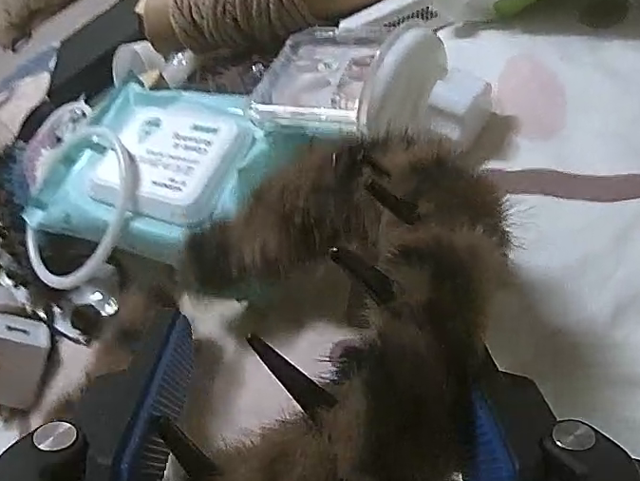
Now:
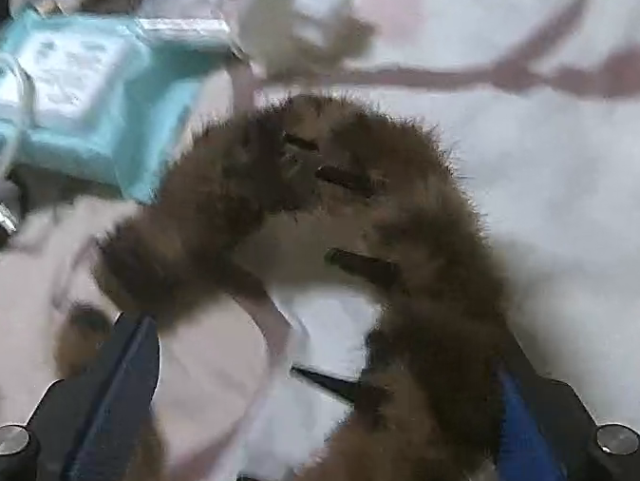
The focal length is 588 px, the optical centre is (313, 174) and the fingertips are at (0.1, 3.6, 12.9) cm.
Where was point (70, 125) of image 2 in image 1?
[176, 212]
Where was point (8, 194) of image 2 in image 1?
[105, 277]
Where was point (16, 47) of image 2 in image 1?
[118, 121]
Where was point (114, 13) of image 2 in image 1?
[225, 91]
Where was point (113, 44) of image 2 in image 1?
[224, 126]
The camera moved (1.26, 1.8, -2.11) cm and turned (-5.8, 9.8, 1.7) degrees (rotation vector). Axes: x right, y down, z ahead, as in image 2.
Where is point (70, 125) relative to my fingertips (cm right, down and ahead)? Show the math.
Same point in image 1: (176, 212)
Lens distortion: too large to triangulate
Depth by eye ≈ 25.2 cm
Right of the camera ≈ -11.1 cm
Down from the camera ≈ -2.3 cm
From the fingertips = (right, down, depth) − fingertips = (-11.1, -2.3, 25.2) − (0.1, 3.6, 12.9) = (-11.2, -5.9, 12.3) cm
Between the fingers? no
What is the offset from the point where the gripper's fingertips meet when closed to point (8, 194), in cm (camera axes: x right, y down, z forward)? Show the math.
Same point in image 1: (105, 277)
Lens distortion: too large to triangulate
Depth by eye ≈ 29.7 cm
Right of the camera ≈ -17.1 cm
Down from the camera ≈ 1.1 cm
From the fingertips = (right, down, depth) − fingertips = (-17.1, 1.1, 29.7) − (0.1, 3.6, 12.9) = (-17.2, -2.5, 16.8) cm
Between the fingers? no
